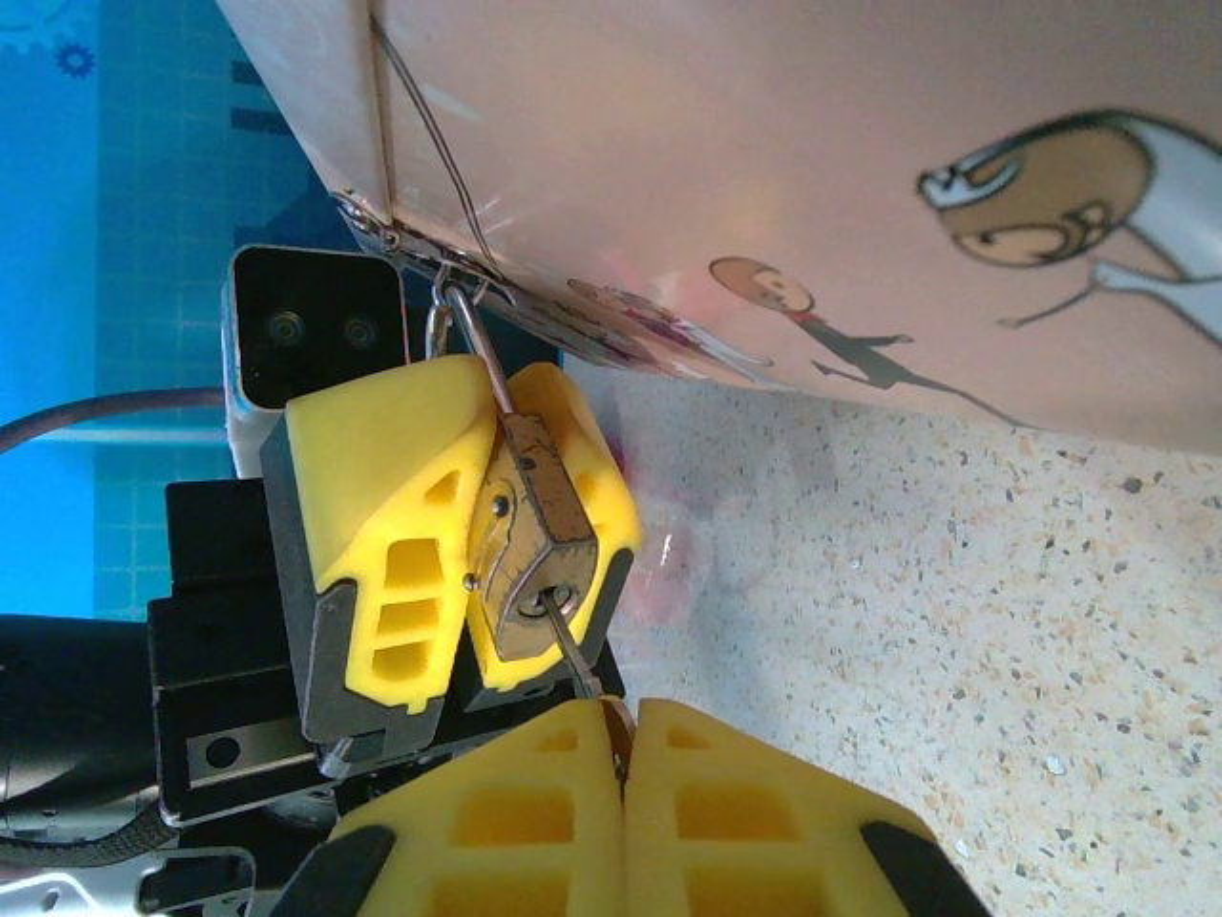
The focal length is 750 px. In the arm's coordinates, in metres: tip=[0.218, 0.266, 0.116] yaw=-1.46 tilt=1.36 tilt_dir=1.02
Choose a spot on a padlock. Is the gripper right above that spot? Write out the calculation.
Padlock: pixel (541, 556)
Going straight down, the gripper lands: right of the image
Offset right in the image ~ -0.008 m
Offset up in the image ~ 0.024 m
Image right, in the arm's axes = (cos(yaw), sin(yaw)) = (cos(-1.46), sin(-1.46)) = (0.111, -0.994)
Image up, in the arm's axes = (-sin(yaw), cos(yaw)) = (0.994, 0.111)
Move = offset right * image right + offset up * image up = -0.008 * (0.111, -0.994) + 0.024 * (0.994, 0.111) = (0.023, 0.011) m
New position = tip + move = (0.218, 0.266) + (0.023, 0.011) = (0.241, 0.277) m
Length of the move = sqrt(0.023**2 + 0.011**2) = 0.025 m
Lined up (within 0.02 m)? 0.025 >= 0.02, so no
